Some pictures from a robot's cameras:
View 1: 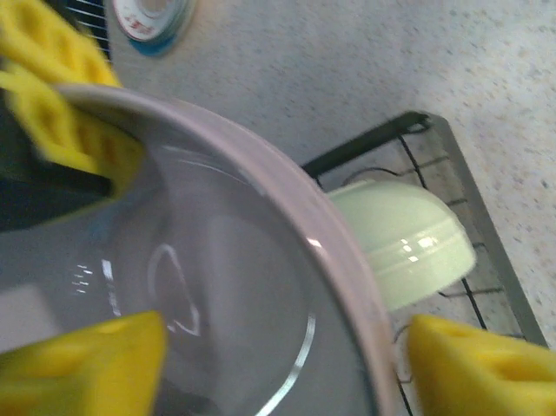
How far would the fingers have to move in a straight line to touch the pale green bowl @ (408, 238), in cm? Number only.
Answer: 11.2
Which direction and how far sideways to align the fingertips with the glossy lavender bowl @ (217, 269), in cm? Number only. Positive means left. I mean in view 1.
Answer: 2.6
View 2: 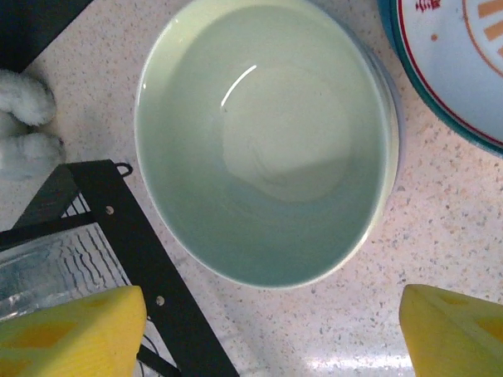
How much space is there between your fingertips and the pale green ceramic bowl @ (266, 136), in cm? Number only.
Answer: 17.0
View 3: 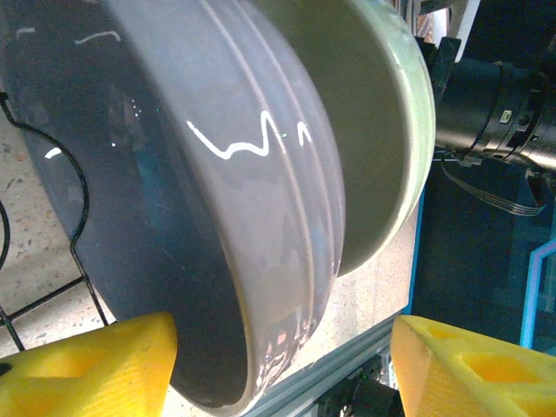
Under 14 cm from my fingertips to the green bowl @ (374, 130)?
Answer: Yes
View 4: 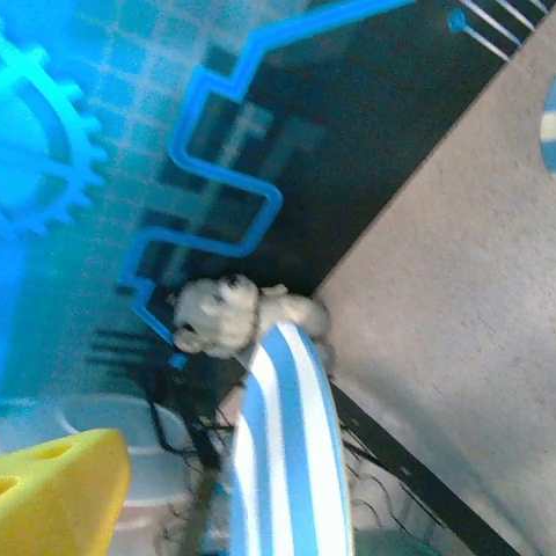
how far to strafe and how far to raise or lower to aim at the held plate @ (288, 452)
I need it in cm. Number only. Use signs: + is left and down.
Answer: (2.6, 9.1)
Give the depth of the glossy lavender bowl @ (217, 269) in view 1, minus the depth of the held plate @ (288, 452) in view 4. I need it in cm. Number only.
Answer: -7.6
